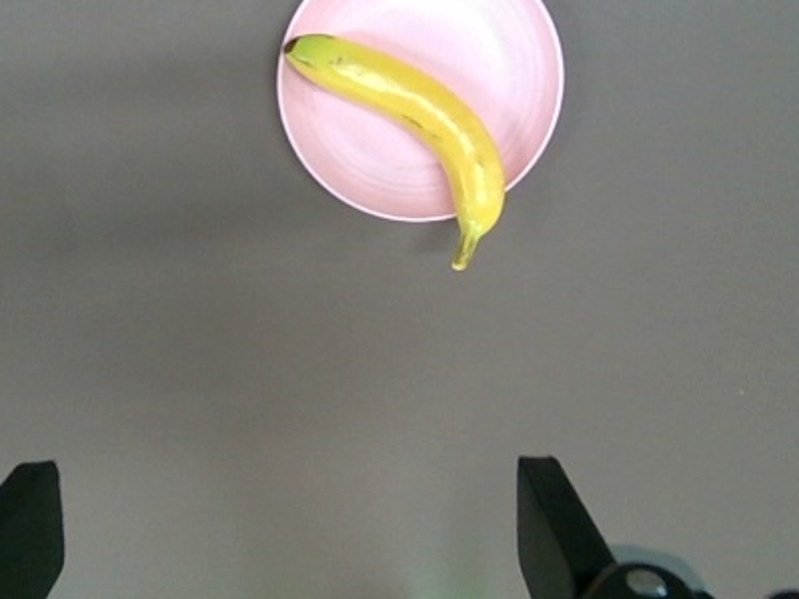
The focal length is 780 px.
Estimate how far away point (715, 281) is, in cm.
59.6
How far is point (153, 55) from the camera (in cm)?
56.3
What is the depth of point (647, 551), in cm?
67.2
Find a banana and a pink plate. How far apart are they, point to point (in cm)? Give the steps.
Banana: at (343, 67), depth ≈ 52.0 cm
Pink plate: at (437, 3), depth ≈ 54.0 cm
Offset in the image plane ≈ 8.1 cm
Depth offset = 54.0 - 52.0 = 2.0 cm
Distance = sqrt(offset in the image plane^2 + depth offset^2) = sqrt(8.1^2 + 2.0^2) = 8.3 cm
